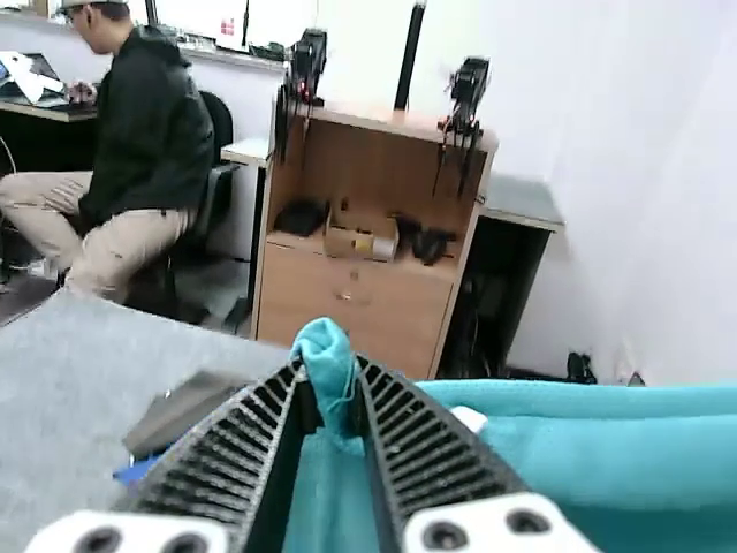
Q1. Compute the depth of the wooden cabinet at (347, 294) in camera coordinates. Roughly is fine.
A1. 130 cm

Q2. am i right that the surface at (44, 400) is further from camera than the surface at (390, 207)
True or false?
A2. false

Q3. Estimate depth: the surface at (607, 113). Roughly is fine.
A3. 149 cm

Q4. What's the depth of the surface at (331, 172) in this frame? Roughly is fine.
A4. 144 cm

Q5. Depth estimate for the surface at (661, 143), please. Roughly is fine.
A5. 137 cm

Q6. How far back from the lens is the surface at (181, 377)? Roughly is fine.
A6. 67 cm

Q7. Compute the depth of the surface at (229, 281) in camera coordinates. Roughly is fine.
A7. 198 cm

